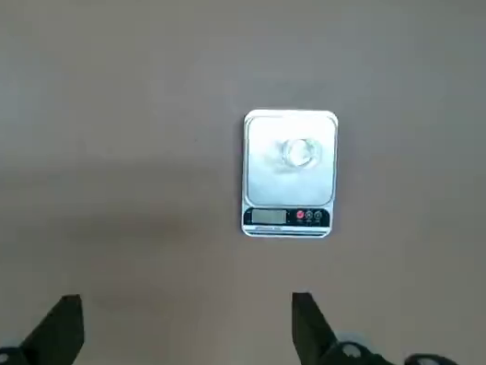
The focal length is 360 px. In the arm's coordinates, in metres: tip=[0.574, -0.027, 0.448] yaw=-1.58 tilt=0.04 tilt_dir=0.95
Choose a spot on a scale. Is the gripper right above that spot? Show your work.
Scale: pixel (289, 145)
Spot straight below the gripper: (213, 178)
Gap right in the picture ≈ 0.118 m
Gap up in the picture ≈ 0.054 m
Picture right, in the arm's axes = (cos(yaw), sin(yaw)) = (cos(-1.58), sin(-1.58)) = (-0.009, -1.000)
Picture up, in the arm's axes = (-sin(yaw), cos(yaw)) = (1.000, -0.009)
Move = gap right × picture right + gap up × picture up = 0.118 × (-0.009, -1.000) + 0.054 × (1.000, -0.009) = (0.053, -0.118) m
Goal = tip + move = (0.574, -0.027) + (0.053, -0.118) = (0.627, -0.145) m
Length of the move = √(0.053² + (-0.118)²) = 0.129 m
Lined up (within 0.02 m)? 0.129 ≥ 0.02, so no
